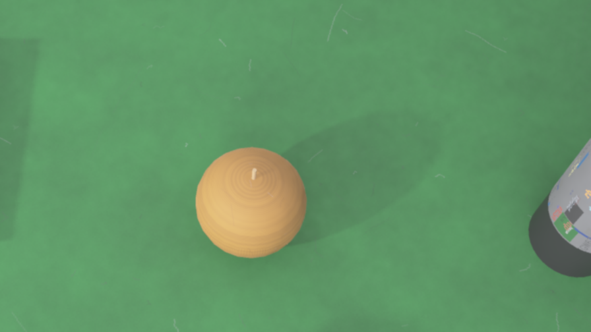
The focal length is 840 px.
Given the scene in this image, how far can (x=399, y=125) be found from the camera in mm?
629

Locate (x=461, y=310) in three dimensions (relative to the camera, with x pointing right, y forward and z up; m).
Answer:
(0.110, 0.561, -0.096)

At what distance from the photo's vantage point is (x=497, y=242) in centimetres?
58.8

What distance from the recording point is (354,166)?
0.61 m

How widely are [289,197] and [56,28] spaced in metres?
0.25

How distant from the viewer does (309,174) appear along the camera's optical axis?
60.1 cm

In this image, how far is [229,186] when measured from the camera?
0.52 meters

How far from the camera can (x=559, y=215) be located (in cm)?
54.3

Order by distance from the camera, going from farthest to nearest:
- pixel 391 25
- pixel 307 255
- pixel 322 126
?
pixel 391 25 > pixel 322 126 > pixel 307 255

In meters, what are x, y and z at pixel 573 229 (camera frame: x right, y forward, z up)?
(0.176, 0.536, -0.040)

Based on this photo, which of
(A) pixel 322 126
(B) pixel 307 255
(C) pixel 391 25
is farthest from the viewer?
(C) pixel 391 25

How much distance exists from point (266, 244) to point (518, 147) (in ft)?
0.72

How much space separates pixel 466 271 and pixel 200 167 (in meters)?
0.20

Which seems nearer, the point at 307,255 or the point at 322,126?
the point at 307,255

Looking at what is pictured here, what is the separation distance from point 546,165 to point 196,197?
263 millimetres

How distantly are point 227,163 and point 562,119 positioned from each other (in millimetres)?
274

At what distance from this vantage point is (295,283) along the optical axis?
56.0cm

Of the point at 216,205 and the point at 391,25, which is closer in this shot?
the point at 216,205

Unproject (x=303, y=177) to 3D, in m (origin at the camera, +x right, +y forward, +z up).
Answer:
(0.006, 0.599, -0.008)

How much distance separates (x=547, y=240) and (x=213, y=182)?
227 mm

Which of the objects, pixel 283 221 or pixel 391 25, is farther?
pixel 391 25

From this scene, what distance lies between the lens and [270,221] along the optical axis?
0.52 m

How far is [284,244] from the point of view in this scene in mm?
539
